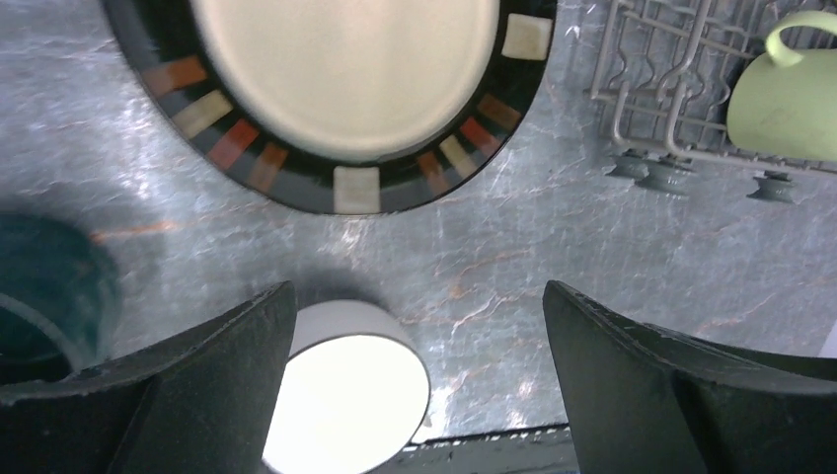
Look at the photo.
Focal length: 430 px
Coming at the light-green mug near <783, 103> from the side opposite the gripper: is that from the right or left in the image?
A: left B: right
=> B: right
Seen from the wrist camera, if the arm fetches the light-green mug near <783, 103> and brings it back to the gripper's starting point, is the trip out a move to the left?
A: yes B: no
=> B: no
